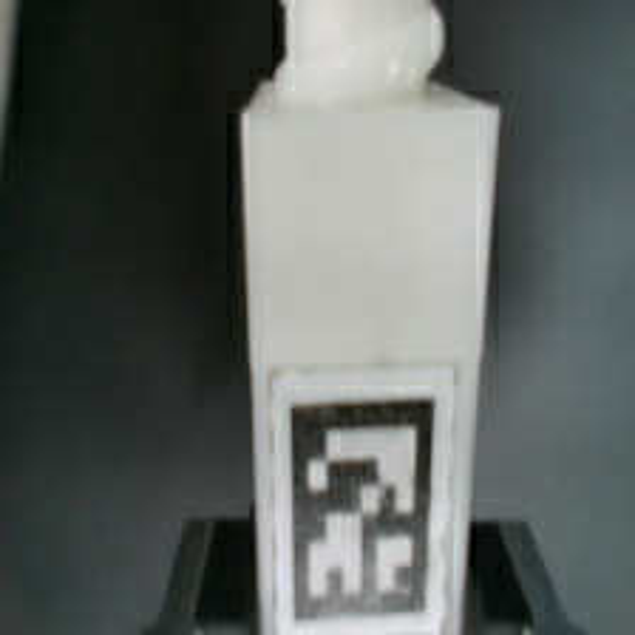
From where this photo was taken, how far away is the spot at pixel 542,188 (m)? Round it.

0.10 m

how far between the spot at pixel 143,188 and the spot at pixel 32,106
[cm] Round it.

2 cm

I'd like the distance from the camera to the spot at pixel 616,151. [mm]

97 mm

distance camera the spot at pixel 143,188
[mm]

87 mm

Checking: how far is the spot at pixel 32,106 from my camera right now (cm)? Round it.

8 cm

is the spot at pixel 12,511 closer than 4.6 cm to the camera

No

